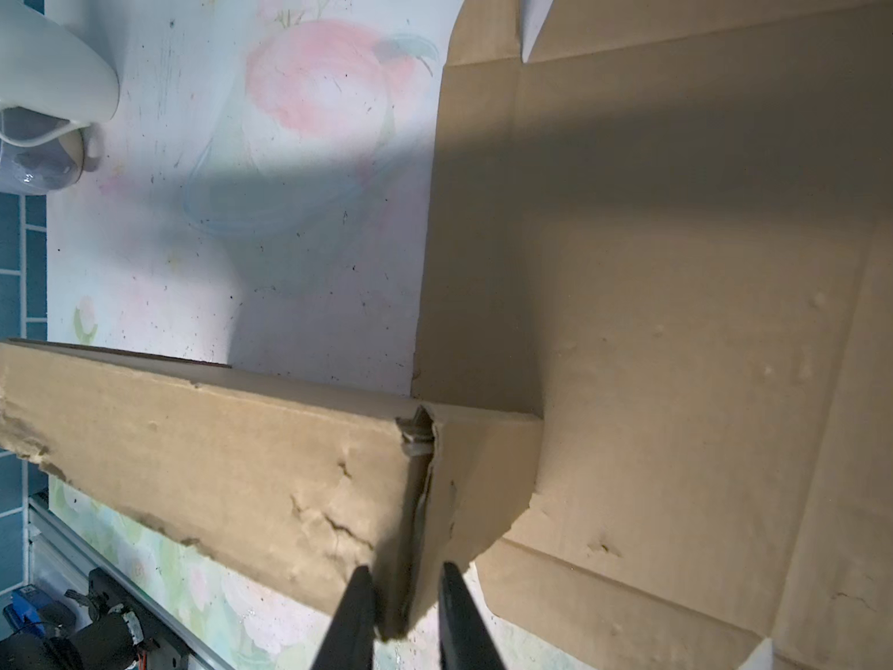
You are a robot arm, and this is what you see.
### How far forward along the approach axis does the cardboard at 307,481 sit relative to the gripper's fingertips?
16 mm

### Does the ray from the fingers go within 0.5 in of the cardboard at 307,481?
nope

